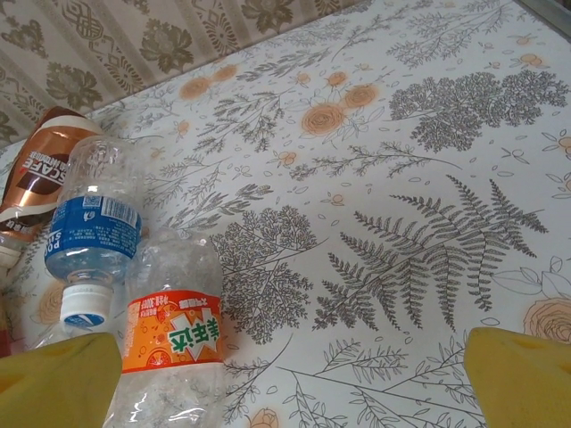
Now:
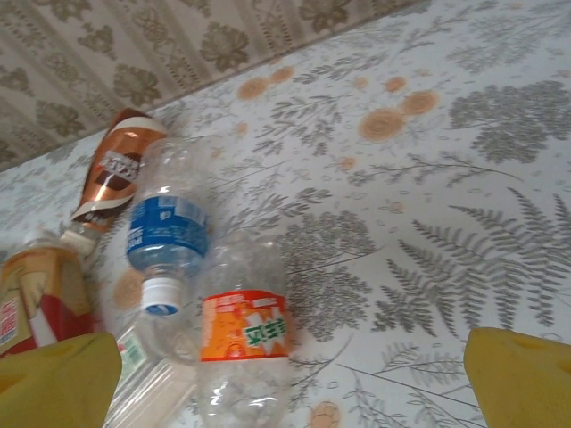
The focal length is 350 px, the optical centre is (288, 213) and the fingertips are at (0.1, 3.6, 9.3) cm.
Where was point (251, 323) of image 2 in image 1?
[176, 326]
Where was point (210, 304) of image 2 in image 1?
[133, 309]
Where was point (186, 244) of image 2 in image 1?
[114, 247]
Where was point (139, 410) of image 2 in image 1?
out of view
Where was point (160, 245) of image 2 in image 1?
[83, 249]
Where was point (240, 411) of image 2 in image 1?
[164, 426]
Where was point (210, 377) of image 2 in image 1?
[129, 390]
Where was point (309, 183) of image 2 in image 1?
[250, 179]
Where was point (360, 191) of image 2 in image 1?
[302, 185]
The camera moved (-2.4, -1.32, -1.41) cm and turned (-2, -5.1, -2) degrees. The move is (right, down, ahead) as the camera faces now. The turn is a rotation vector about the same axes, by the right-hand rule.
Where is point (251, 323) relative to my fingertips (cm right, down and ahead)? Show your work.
Match in image 1: (176, 326)
Lens distortion: small
Without the rotation = (176, 326) rotated by (2, 5.1, 2) degrees = (207, 307)
Disparity in x = 207 − 251 = -44 px
Pixels from centre = 207 − 288 = -81 px
Depth = (focal length × move right − pixels from centre × move ahead) / disparity = (350 × (-2.4) − (-81) × (-1.41)) / (-44) = (-840 − 114.21) / (-44) = -954.21 / (-44) = 21.7 cm
Right of the camera = (x − centre x) × depth / focal length = (251 − 288) × 21.7 / 350 = -2.3 cm
Down from the camera = (y − centre y) × depth / focal length = (323 − 213) × 21.7 / 350 = 6.8 cm
From the fingertips = (right, down, depth) − fingertips = (-2.3, 6.8, 21.7) − (0.1, 3.6, 9.3) = (-2.4, 3.2, 12.4) cm
Between the fingers? no
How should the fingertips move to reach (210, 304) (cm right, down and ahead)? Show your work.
Match in image 1: (133, 309)
Lens distortion: small
Without the rotation = (133, 309) rotated by (2, 5.1, 2) degrees = (167, 288)
Disparity in x = 167 − 210 = -43 px
Pixels from centre = 167 − 288 = -121 px
Depth = (focal length × move right − pixels from centre × move ahead) / disparity = (350 × (-2.4) − (-121) × (-1.41)) / (-43) = (-840 − 170.61) / (-43) = -1010.61 / (-43) = 23.5 cm
Right of the camera = (x − centre x) × depth / focal length = (210 − 288) × 23.5 / 350 = -5.2 cm
Down from the camera = (y − centre y) × depth / focal length = (304 − 213) × 23.5 / 350 = 6.1 cm
From the fingertips = (right, down, depth) − fingertips = (-5.2, 6.1, 23.5) − (0.1, 3.6, 9.3) = (-5.3, 2.5, 14.2) cm
Between the fingers? no
